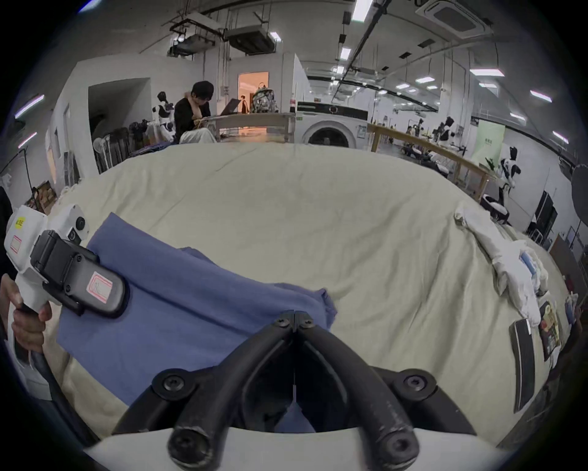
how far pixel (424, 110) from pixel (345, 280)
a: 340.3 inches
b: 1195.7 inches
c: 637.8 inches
a

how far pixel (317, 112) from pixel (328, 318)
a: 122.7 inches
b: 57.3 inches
b

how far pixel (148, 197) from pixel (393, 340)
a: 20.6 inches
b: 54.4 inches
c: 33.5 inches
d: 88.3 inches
a

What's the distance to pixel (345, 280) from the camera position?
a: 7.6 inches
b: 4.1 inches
a

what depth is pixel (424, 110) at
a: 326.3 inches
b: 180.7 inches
b

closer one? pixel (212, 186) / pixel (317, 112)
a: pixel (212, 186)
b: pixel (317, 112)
a

